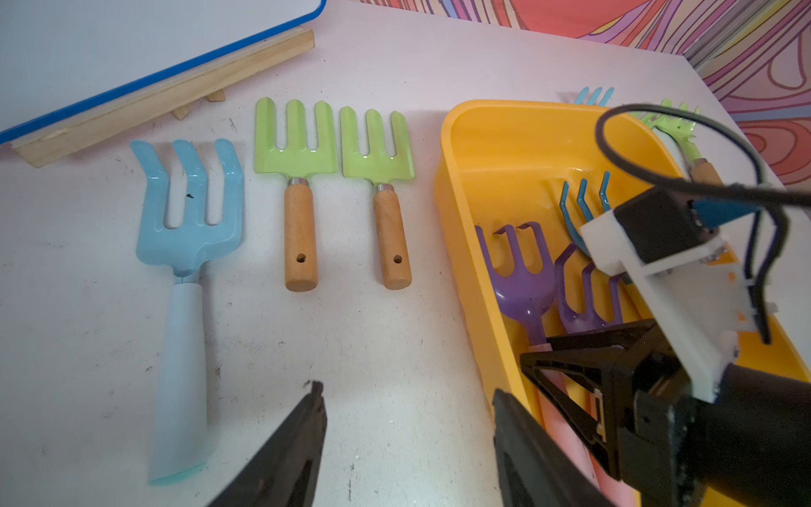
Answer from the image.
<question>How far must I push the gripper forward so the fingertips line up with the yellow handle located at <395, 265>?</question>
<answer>Around 123 mm</answer>
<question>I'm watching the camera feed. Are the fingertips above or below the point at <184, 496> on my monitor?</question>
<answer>Above</answer>
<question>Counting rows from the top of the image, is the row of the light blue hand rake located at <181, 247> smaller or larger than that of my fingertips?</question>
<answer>Smaller</answer>
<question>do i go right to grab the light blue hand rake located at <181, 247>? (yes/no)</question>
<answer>No</answer>
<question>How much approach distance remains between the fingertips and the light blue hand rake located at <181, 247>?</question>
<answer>Around 118 mm</answer>
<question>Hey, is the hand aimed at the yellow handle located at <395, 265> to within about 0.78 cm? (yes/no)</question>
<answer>No</answer>
